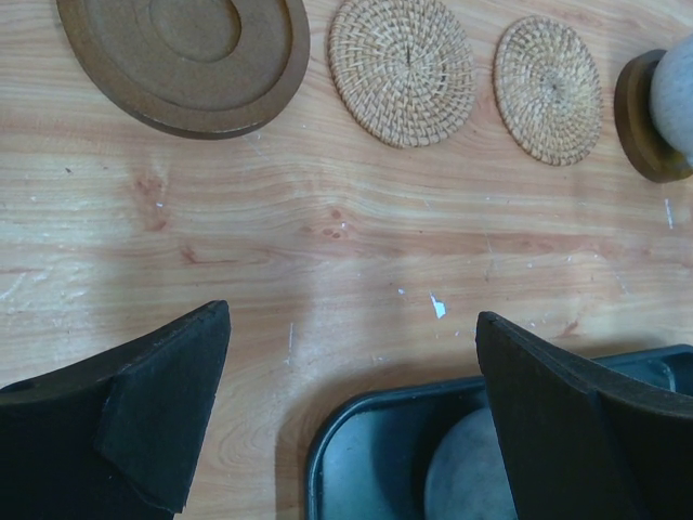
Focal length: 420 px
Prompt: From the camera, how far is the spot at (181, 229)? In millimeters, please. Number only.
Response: 197

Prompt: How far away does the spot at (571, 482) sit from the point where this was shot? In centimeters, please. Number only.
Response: 8.3

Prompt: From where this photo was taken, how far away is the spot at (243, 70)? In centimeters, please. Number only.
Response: 20.4

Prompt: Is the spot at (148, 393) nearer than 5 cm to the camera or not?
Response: No.

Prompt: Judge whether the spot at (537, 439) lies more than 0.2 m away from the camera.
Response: No.

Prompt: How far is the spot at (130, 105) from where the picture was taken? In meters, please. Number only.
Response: 0.181

